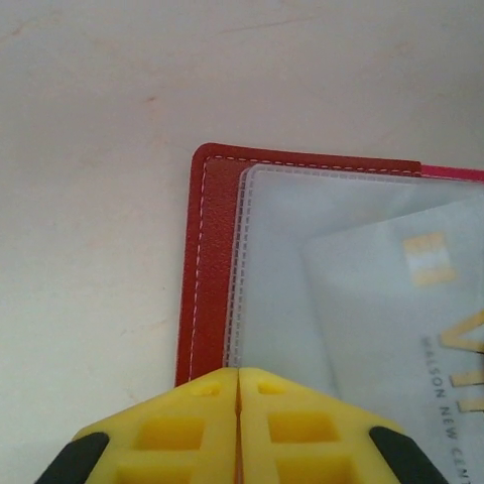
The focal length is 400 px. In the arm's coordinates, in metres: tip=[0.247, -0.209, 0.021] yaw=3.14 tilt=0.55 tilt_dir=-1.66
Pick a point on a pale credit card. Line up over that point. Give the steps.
Pale credit card: pixel (394, 333)
Going straight down, the gripper lands at: (237, 380)
Error right in the picture ~ 0.035 m
Error up in the picture ~ 0.013 m
Picture right, in the arm's axes = (cos(yaw), sin(yaw)) = (cos(3.14), sin(3.14)) = (-1.000, 0.002)
Picture up, in the arm's axes = (-sin(yaw), cos(yaw)) = (-0.002, -1.000)
Move = error right * picture right + error up * picture up = 0.035 * (-1.000, 0.002) + 0.013 * (-0.002, -1.000) = (-0.035, -0.013) m
New position = tip + move = (0.247, -0.209) + (-0.035, -0.013) = (0.212, -0.222) m
Distance to move = sqrt((-0.035)**2 + (-0.013)**2) = 0.037 m
Lined up before moving (within 0.02 m)? 0.037 >= 0.02, so no
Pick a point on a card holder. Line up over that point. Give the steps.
Card holder: pixel (206, 262)
Going straight down, the gripper lands at: (237, 380)
Error right in the picture ~ -0.007 m
Error up in the picture ~ 0.030 m
Picture right, in the arm's axes = (cos(yaw), sin(yaw)) = (cos(3.14), sin(3.14)) = (-1.000, 0.002)
Picture up, in the arm's axes = (-sin(yaw), cos(yaw)) = (-0.002, -1.000)
Move = error right * picture right + error up * picture up = -0.007 * (-1.000, 0.002) + 0.030 * (-0.002, -1.000) = (0.007, -0.030) m
New position = tip + move = (0.247, -0.209) + (0.007, -0.030) = (0.254, -0.239) m
Distance to move = sqrt(0.007**2 + (-0.030)**2) = 0.031 m
Lined up before moving (within 0.02 m)? 0.031 >= 0.02, so no
